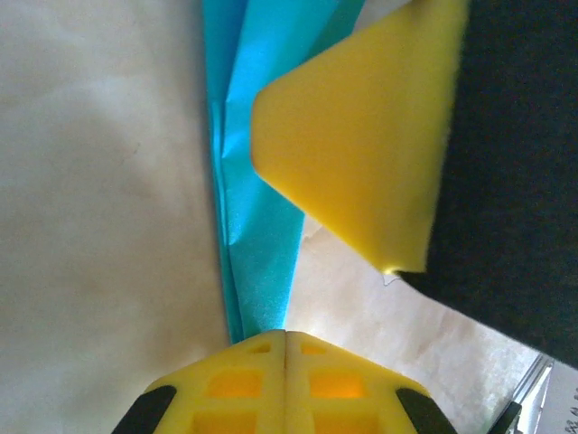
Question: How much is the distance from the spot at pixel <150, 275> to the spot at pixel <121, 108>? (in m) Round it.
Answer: About 0.03 m.

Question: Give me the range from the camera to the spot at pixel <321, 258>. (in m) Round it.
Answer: About 0.11 m.

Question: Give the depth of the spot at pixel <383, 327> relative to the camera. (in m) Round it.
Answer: About 0.15 m.

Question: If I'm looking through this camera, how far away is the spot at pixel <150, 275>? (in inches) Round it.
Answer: About 3 in.

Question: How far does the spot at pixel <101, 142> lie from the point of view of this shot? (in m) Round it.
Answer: About 0.06 m.

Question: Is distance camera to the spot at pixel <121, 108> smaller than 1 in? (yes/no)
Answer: No.

